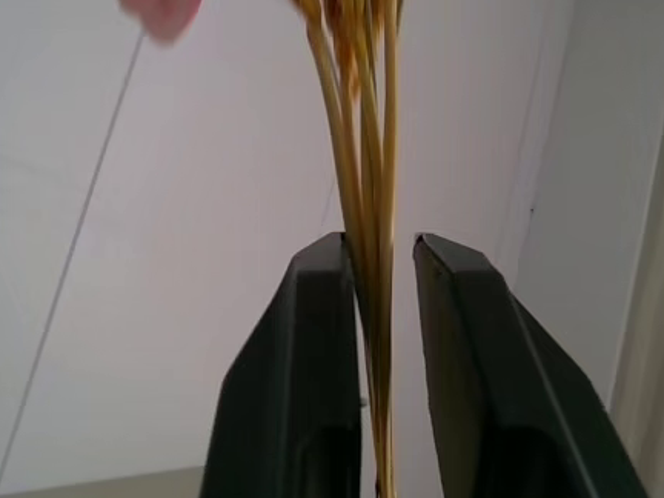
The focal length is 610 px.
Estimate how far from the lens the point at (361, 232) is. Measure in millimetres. 91 millimeters
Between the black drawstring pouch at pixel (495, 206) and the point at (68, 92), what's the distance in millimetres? not in this picture
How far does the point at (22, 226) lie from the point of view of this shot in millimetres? 543 millimeters
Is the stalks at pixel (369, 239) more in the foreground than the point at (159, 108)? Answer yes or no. yes
